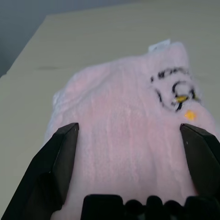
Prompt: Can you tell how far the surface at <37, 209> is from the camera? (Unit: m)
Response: It's roughly 0.084 m from the lens.

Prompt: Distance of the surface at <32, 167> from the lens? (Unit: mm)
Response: Approximately 93 mm.

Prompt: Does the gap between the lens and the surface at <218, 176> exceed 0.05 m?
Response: yep

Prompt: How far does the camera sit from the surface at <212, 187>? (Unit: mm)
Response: About 95 mm from the camera.

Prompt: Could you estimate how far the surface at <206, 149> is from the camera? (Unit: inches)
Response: Maybe 4.2 in.

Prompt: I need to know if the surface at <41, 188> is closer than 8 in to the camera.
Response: yep

